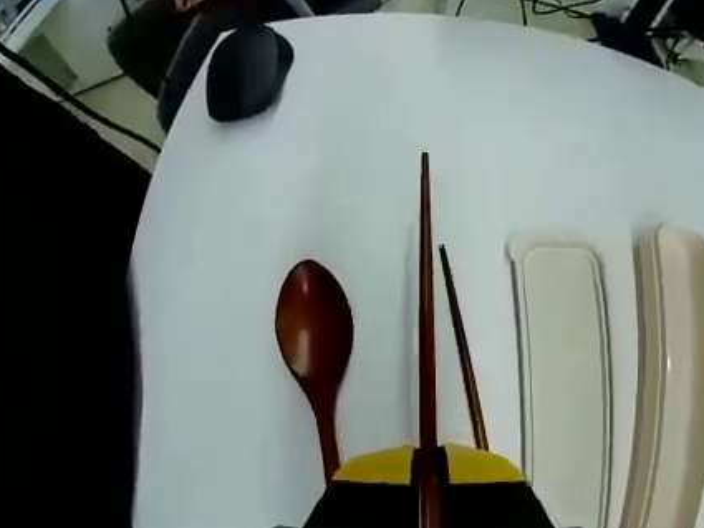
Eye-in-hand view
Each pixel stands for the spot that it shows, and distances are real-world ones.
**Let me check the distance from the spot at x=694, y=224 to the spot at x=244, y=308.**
~12.2 in.

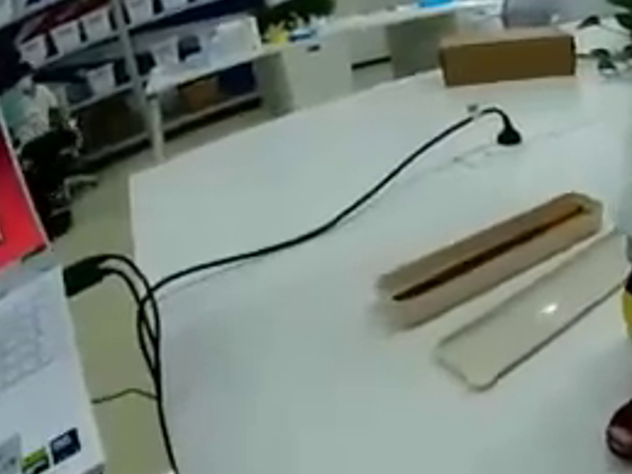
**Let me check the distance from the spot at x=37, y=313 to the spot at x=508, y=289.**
~14.9 in.

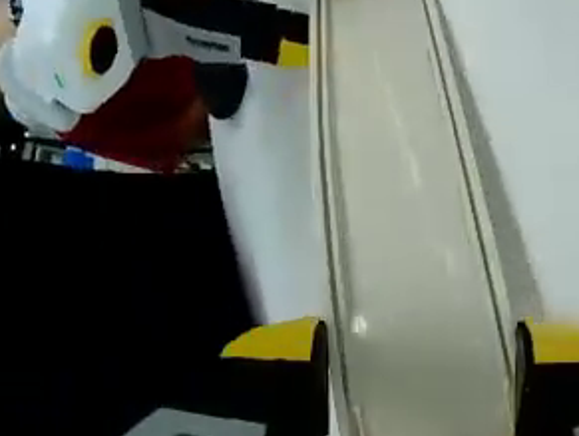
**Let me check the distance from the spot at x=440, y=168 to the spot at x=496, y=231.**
~1.4 in.

